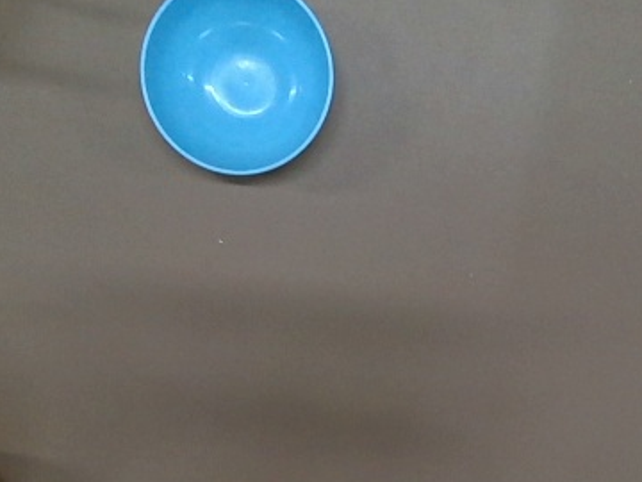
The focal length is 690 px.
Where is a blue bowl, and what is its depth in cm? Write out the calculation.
Location: (238, 74)
Opposite edges: (141, 73), (332, 73)
Apparent size = 332 − 141 = 191 px
Physical size ≈ 13.3 cm
Depth = focal length × physical size ÷ apparent size = 690 × 13.3 ÷ 191 = 48.0 cm
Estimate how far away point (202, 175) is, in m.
0.545
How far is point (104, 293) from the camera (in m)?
0.570
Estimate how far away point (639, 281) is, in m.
0.572
